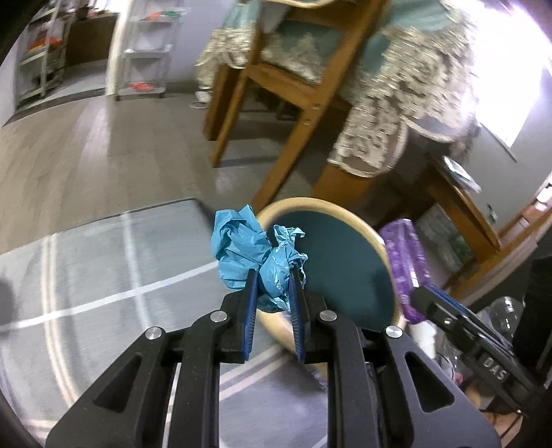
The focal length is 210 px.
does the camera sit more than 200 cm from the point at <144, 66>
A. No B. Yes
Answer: A. No
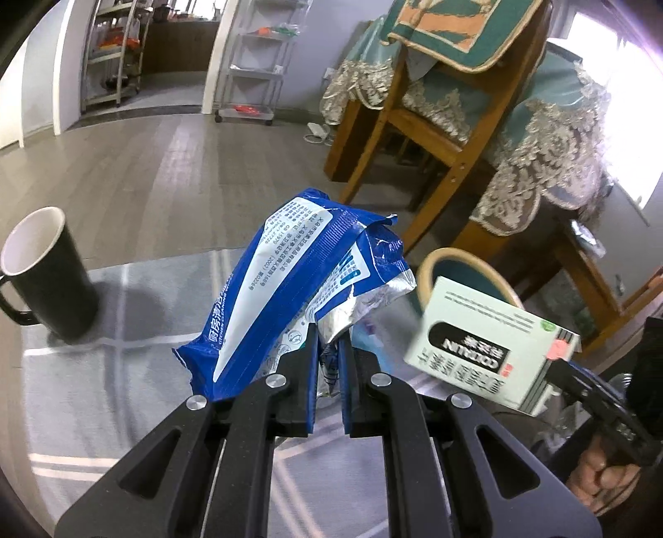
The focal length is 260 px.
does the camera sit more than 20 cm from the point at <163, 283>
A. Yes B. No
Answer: A. Yes
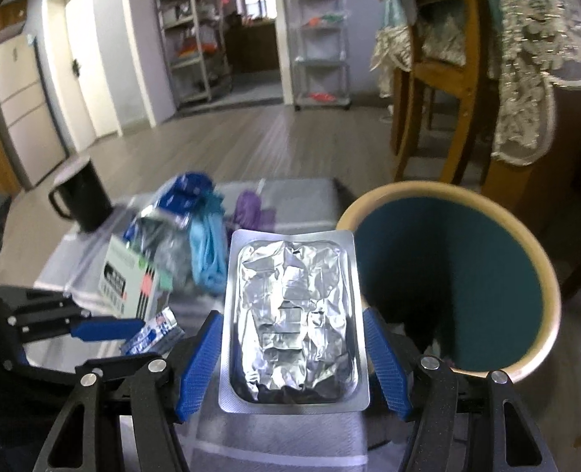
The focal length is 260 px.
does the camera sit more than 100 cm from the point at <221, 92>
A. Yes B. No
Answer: A. Yes
